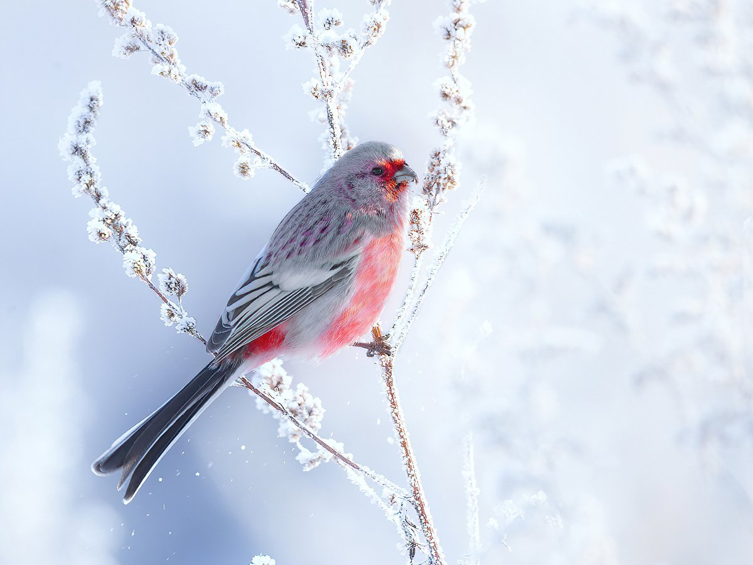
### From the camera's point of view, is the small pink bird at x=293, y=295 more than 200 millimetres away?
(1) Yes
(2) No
1

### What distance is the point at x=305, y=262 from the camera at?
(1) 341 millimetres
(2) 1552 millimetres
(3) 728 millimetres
1

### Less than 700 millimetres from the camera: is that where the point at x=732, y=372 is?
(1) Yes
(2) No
1

